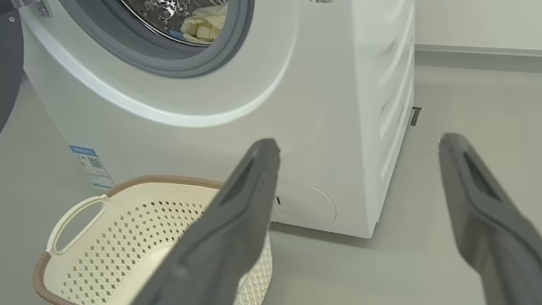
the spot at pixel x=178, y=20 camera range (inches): 29.8
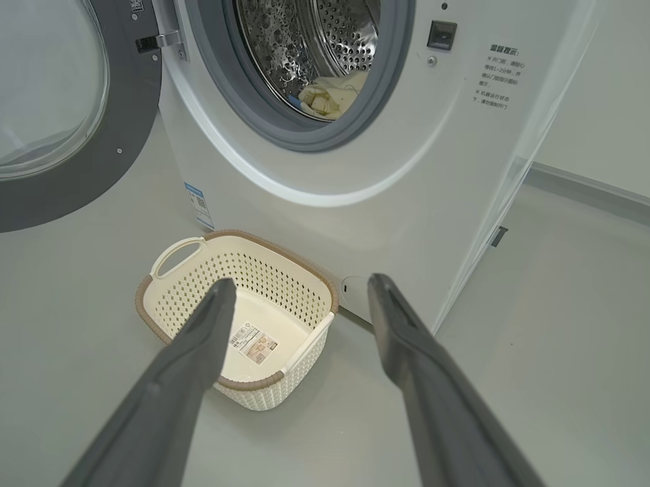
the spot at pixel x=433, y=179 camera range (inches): 14.4
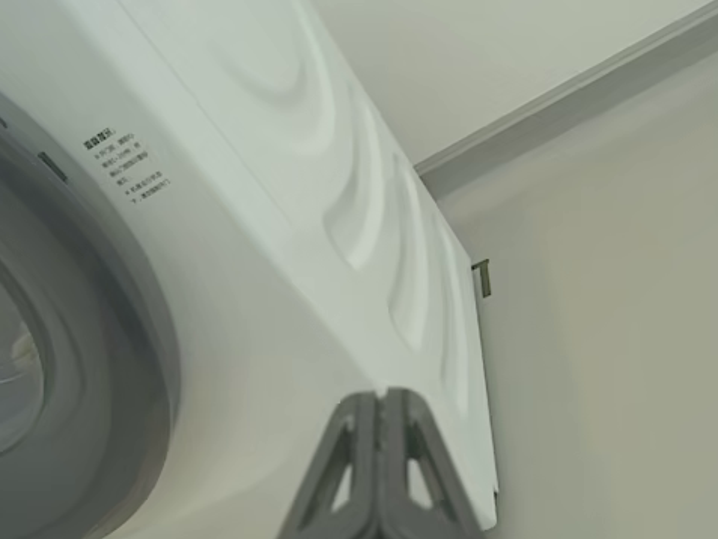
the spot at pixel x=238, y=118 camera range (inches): 20.5
